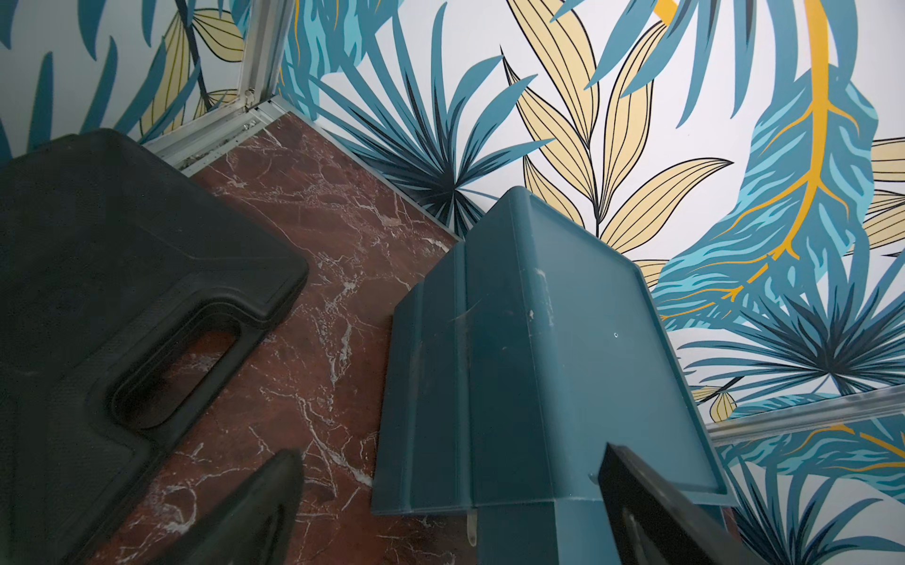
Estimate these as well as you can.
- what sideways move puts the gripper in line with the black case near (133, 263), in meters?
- 0.219 m left
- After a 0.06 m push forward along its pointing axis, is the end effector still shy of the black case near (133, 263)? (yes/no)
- Yes
